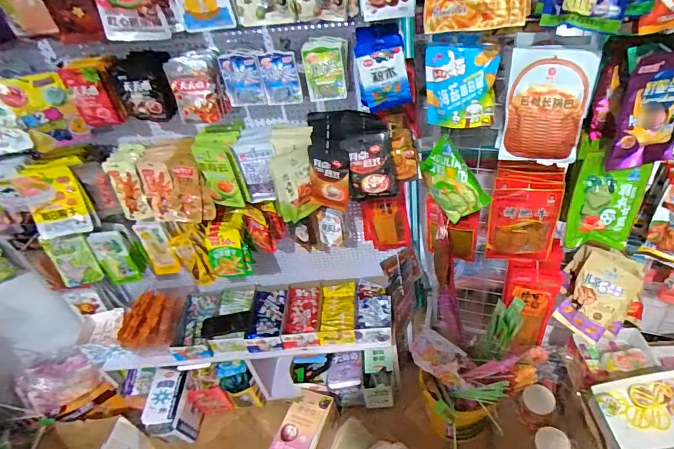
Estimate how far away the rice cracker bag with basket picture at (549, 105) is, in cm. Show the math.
Opposite edges: (557, 46), (540, 164)
Real size ≈ 24.5 cm
Apparent size = √((557 − 540)² + (164 − 46)²) = 119 px
Focal length ≈ 400 px
Distance from the camera = focal length × real size / apparent size = 400 × 24.5 / 119 = 82.4 cm
